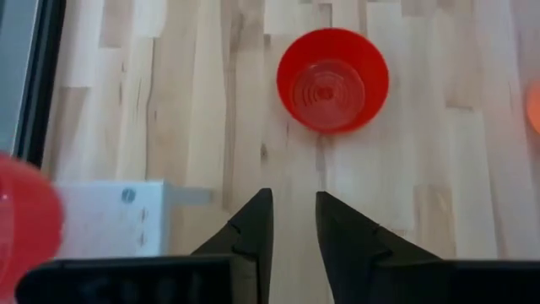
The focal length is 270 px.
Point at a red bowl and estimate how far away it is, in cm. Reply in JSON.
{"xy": [332, 70], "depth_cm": 33.3}
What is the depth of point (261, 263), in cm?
7.3
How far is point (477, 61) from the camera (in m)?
0.330
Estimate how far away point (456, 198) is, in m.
0.306
